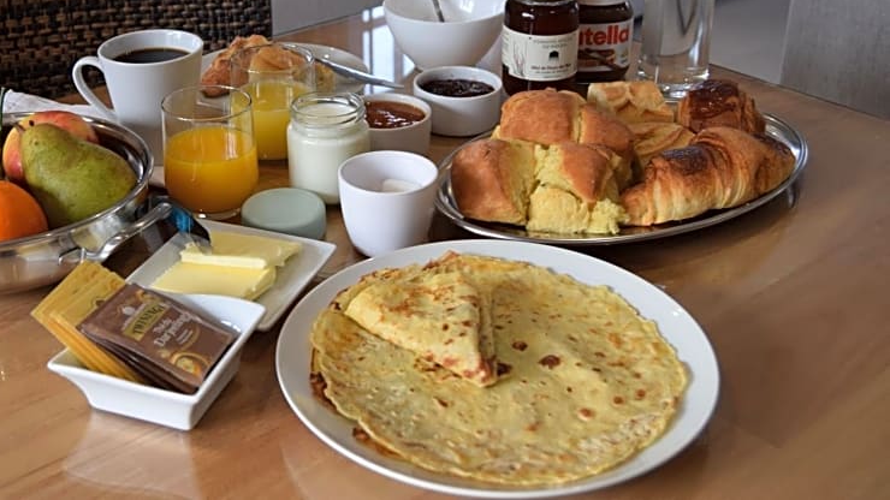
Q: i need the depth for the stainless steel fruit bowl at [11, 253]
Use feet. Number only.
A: 4.5
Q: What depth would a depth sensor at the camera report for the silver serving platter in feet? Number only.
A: 4.8
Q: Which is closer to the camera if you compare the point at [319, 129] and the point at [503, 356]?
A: point at [503, 356]
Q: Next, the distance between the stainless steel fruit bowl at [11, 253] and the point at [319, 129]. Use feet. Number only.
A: 1.0
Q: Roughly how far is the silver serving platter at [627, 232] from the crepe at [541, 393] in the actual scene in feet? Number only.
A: 0.8
